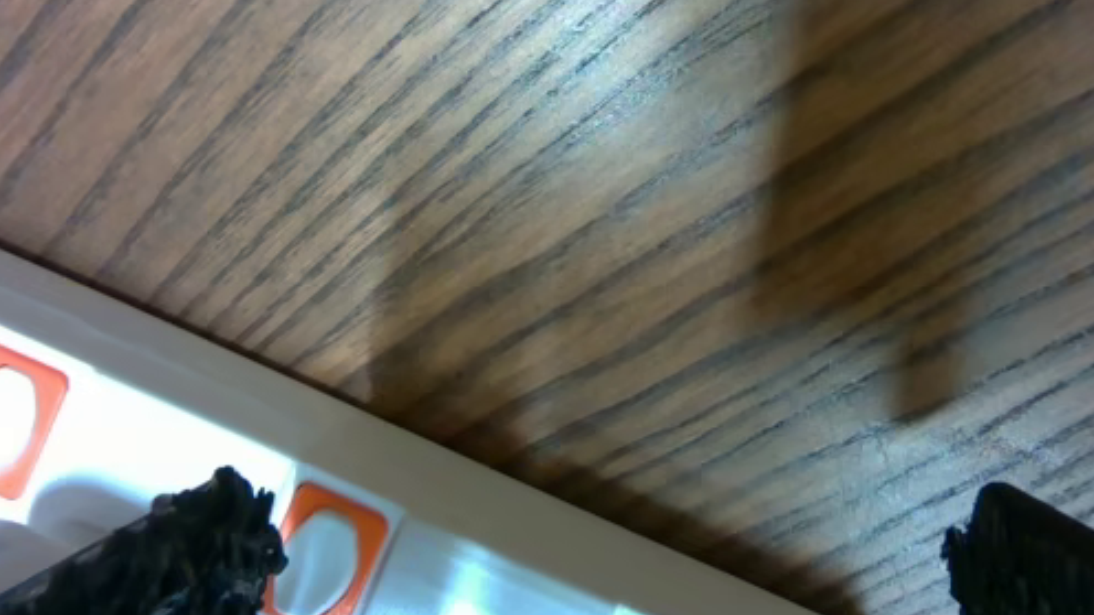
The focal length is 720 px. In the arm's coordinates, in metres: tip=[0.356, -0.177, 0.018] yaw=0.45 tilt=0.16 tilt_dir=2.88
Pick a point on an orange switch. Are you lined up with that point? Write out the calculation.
Orange switch: at (5, 411)
Spot straight below the gripper: (644, 417)
Offset right in the picture ≈ -0.094 m
Offset up in the picture ≈ 0.008 m
Picture right, in the arm's axes = (cos(yaw), sin(yaw)) = (cos(0.45), sin(0.45)) = (0.900, 0.435)
Picture up, in the arm's axes = (-sin(yaw), cos(yaw)) = (-0.435, 0.900)
Move = offset right × picture right + offset up × picture up = -0.094 × (0.900, 0.435) + 0.008 × (-0.435, 0.900) = (-0.088, -0.034) m
Goal = tip + move = (0.356, -0.177) + (-0.088, -0.034) = (0.268, -0.211) m
Length of the move = √((-0.088)² + (-0.034)²) = 0.094 m
Lined up (within 0.02 m)? 0.094 ≥ 0.02, so no
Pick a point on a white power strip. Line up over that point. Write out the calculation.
White power strip: at (451, 567)
Spot straight below the gripper: (644, 417)
Offset right in the picture ≈ -0.027 m
Offset up in the picture ≈ -0.014 m
Picture right, in the arm's axes = (cos(yaw), sin(yaw)) = (cos(0.45), sin(0.45)) = (0.900, 0.435)
Picture up, in the arm's axes = (-sin(yaw), cos(yaw)) = (-0.435, 0.900)
Move = offset right × picture right + offset up × picture up = -0.027 × (0.900, 0.435) + (-0.014) × (-0.435, 0.900) = (-0.018, -0.024) m
Goal = tip + move = (0.356, -0.177) + (-0.018, -0.024) = (0.338, -0.201) m
Length of the move = √((-0.018)² + (-0.024)²) = 0.030 m
Lined up before moving (within 0.02 m)? 0.030 ≥ 0.02, so no
